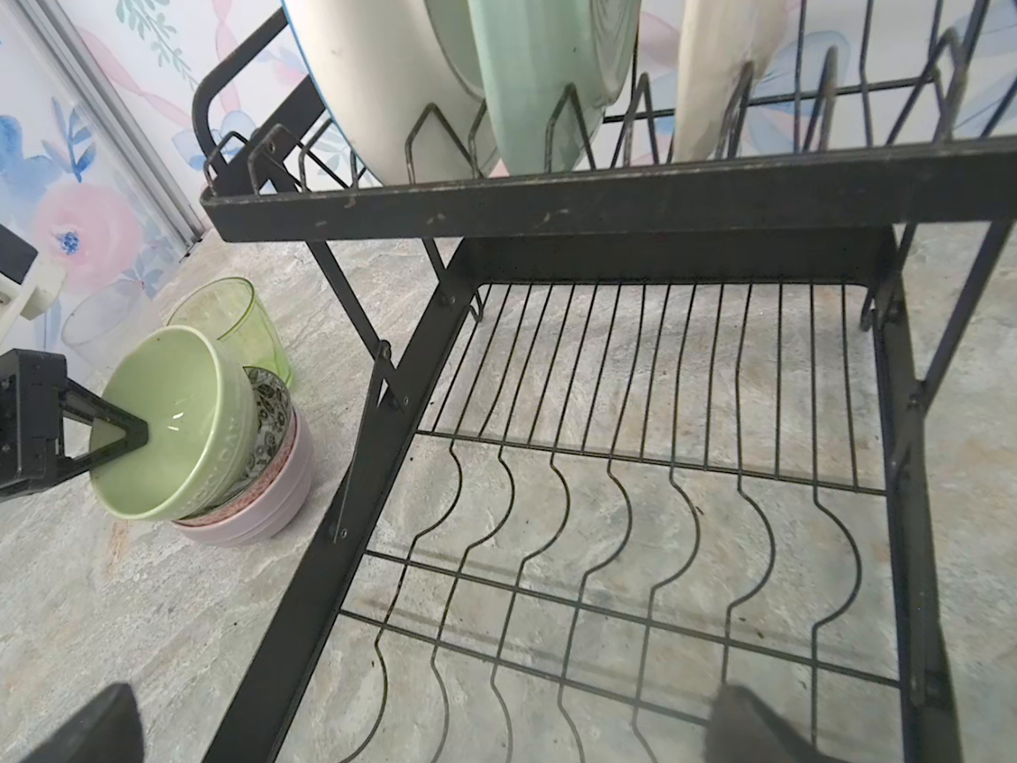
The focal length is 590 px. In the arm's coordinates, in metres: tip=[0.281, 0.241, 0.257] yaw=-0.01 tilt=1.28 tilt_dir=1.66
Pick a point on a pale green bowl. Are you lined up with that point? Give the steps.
Pale green bowl: at (178, 380)
Where the gripper would land if lowered vertically: below the image
Gap right in the image ≈ -0.217 m
Gap up in the image ≈ 0.262 m
Image right, in the arm's axes = (cos(yaw), sin(yaw)) = (cos(-0.01), sin(-0.01)) = (1.000, -0.010)
Image up, in the arm's axes = (-sin(yaw), cos(yaw)) = (0.010, 1.000)
Move = gap right × image right + gap up × image up = -0.217 × (1.000, -0.010) + 0.262 × (0.010, 1.000) = (-0.214, 0.264) m
Goal = tip + move = (0.281, 0.241) + (-0.214, 0.264) = (0.067, 0.505) m
Distance to move = √((-0.214)² + 0.264²) = 0.340 m
Lined up (within 0.02 m)? 0.340 ≥ 0.02, so no
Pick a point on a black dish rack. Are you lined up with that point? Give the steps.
Black dish rack: at (626, 520)
Where the gripper would land if lowered vertically: below the image
Gap right in the image ≈ 0.050 m
Gap up in the image ≈ 0.154 m
Image right, in the arm's axes = (cos(yaw), sin(yaw)) = (cos(-0.01), sin(-0.01)) = (1.000, -0.010)
Image up, in the arm's axes = (-sin(yaw), cos(yaw)) = (0.010, 1.000)
Move = gap right × image right + gap up × image up = 0.050 × (1.000, -0.010) + 0.154 × (0.010, 1.000) = (0.052, 0.153) m
Goal = tip + move = (0.281, 0.241) + (0.052, 0.153) = (0.333, 0.394) m
Distance to move = √(0.052² + 0.153²) = 0.162 m
Lined up (within 0.02 m)? 0.162 ≥ 0.02, so no
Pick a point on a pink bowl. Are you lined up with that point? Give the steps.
Pink bowl: at (261, 520)
Where the gripper would land if lowered vertically: below the image
Gap right in the image ≈ -0.172 m
Gap up in the image ≈ 0.185 m
Image right, in the arm's axes = (cos(yaw), sin(yaw)) = (cos(-0.01), sin(-0.01)) = (1.000, -0.010)
Image up, in the arm's axes = (-sin(yaw), cos(yaw)) = (0.010, 1.000)
Move = gap right × image right + gap up × image up = -0.172 × (1.000, -0.010) + 0.185 × (0.010, 1.000) = (-0.170, 0.187) m
Goal = tip + move = (0.281, 0.241) + (-0.170, 0.187) = (0.111, 0.428) m
Distance to move = √((-0.170)² + 0.187²) = 0.253 m
Lined up (within 0.02 m)? 0.253 ≥ 0.02, so no
